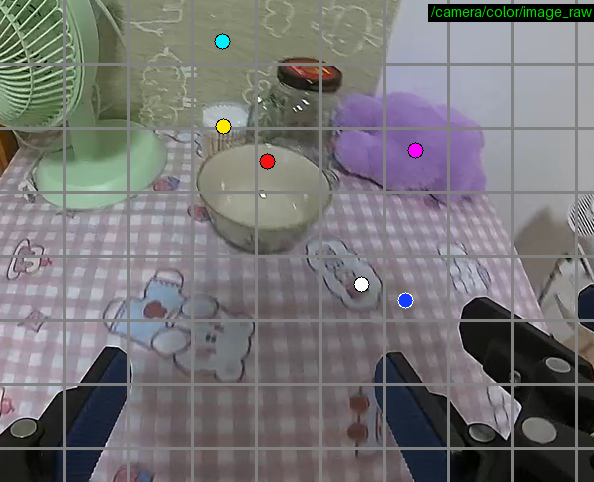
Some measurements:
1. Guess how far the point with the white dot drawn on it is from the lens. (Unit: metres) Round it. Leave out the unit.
0.37
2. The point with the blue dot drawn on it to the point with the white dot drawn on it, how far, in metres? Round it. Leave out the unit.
0.05
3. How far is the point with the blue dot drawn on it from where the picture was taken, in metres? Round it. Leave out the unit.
0.37
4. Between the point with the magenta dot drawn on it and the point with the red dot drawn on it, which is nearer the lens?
point with the red dot drawn on it
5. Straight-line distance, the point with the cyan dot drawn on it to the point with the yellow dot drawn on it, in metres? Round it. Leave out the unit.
0.12
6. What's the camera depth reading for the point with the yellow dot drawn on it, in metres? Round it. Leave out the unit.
0.40
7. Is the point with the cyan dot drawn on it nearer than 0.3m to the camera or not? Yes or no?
no
